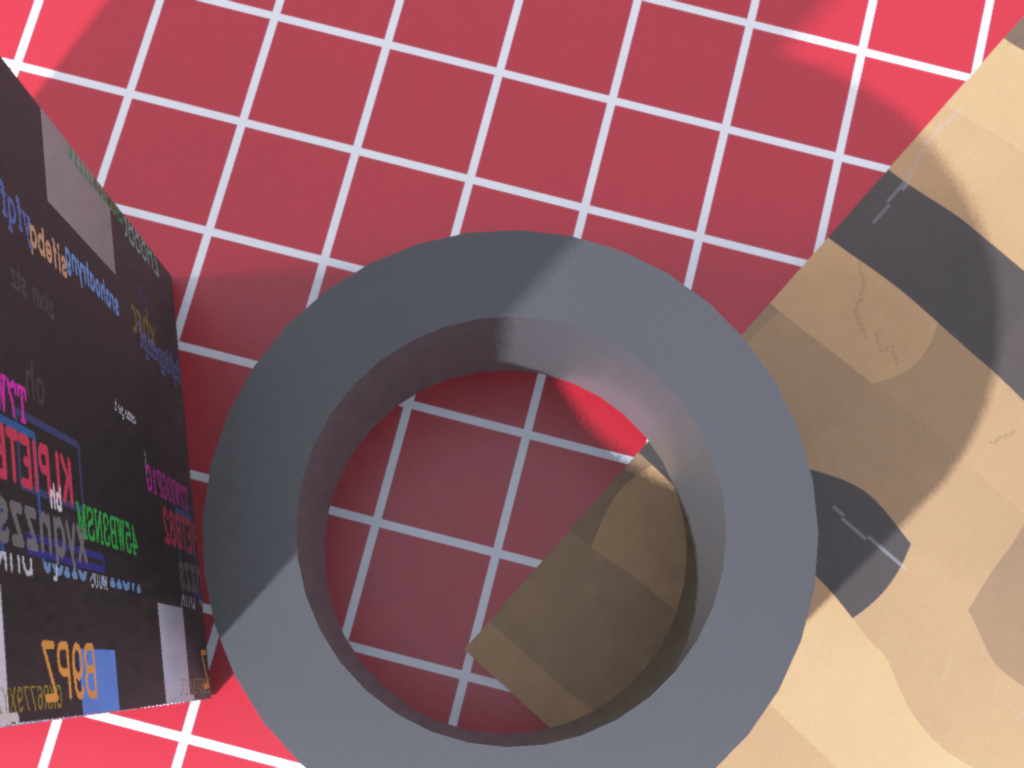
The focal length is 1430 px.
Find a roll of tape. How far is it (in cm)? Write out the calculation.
Position in the image: (582, 342)
Endpoints: (206, 499), (814, 499)
Size in the image = 814 - 206 = 608 px
True size ≈ 10.8 cm
Depth = focal length * true size / size in the image = 1430 * 10.8 / 608 = 25.4 cm
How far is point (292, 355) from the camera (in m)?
0.257
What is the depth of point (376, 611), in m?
0.297
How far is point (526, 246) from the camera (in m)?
0.262
